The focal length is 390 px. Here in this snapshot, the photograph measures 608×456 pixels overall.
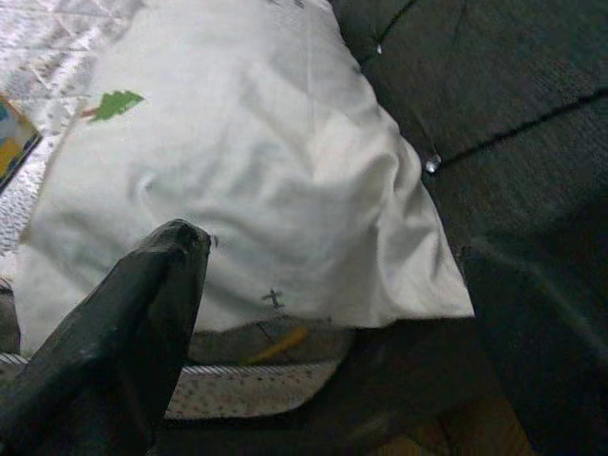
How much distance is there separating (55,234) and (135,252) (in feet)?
0.853

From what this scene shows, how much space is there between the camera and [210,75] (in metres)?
0.330

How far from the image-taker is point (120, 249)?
281 millimetres

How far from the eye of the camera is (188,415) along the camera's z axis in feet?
1.534

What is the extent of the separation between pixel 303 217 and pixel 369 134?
9.6 cm

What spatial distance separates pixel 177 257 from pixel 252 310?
0.250 meters

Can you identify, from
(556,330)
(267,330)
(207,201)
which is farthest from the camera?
(267,330)

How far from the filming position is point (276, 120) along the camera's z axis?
1.014 feet

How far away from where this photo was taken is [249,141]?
293 mm

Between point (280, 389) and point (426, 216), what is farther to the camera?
point (280, 389)

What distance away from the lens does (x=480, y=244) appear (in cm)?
9.3

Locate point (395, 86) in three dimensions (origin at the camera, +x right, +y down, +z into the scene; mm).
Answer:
(109, -166, 463)

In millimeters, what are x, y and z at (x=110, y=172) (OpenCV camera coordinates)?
(-141, -38, 280)

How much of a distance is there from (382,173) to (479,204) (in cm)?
8.5

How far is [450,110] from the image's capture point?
36.5 centimetres

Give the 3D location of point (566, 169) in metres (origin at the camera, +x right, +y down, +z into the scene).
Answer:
(0.169, -0.036, 0.250)

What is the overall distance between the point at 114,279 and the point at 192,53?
0.339 m

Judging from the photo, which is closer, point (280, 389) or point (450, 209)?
point (450, 209)

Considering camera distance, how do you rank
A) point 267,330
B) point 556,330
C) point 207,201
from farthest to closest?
point 267,330, point 207,201, point 556,330

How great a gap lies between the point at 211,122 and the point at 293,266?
12.8 centimetres

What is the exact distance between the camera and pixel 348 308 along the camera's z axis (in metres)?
0.332

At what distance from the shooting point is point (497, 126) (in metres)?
0.309

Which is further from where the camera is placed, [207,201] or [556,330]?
[207,201]
